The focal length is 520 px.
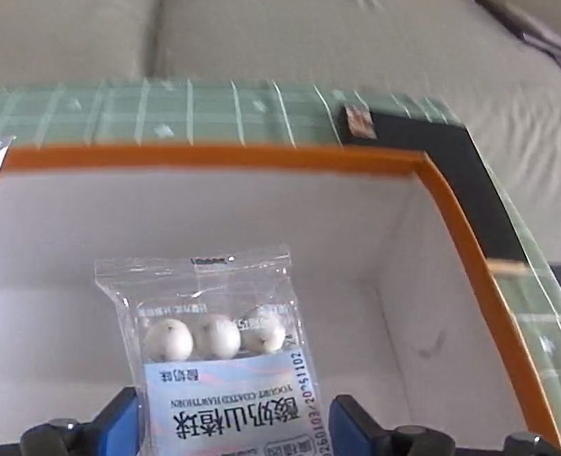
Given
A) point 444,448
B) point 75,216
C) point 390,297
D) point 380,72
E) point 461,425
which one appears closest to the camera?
point 444,448

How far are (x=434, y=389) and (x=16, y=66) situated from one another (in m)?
0.574

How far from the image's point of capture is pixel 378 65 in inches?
25.42

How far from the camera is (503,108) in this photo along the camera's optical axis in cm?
66.2

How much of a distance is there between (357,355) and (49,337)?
0.630 ft

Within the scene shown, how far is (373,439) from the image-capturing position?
0.099m

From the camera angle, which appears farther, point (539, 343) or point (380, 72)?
point (380, 72)

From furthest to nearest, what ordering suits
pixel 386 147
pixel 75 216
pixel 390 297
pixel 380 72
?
1. pixel 380 72
2. pixel 386 147
3. pixel 390 297
4. pixel 75 216

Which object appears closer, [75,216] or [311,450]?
[311,450]

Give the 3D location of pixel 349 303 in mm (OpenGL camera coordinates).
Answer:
(46, -50, -343)

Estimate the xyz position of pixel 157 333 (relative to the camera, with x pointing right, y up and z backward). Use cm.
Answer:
(-3.5, -3.0, -14.4)

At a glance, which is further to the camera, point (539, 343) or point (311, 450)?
point (539, 343)

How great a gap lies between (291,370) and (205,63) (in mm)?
513

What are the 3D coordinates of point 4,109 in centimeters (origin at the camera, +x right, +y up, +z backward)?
(-28.2, 13.0, -47.5)

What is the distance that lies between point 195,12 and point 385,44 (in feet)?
0.878

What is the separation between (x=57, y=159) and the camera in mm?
248

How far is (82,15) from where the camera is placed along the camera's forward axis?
2.136ft

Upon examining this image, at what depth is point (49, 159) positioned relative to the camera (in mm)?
248

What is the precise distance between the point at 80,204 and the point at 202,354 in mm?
159

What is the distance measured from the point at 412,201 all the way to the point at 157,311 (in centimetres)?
19.0

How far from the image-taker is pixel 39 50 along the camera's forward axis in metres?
0.581

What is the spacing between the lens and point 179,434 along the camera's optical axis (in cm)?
13.0

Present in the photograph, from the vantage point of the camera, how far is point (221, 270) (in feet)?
0.550
